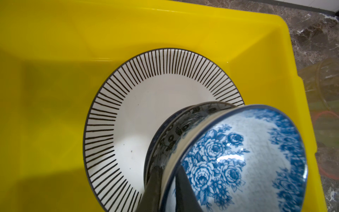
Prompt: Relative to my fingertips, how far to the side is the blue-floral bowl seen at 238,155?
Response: Approximately 74 millimeters to the right.

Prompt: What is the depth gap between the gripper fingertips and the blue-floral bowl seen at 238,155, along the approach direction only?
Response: Estimated 26 millimeters.

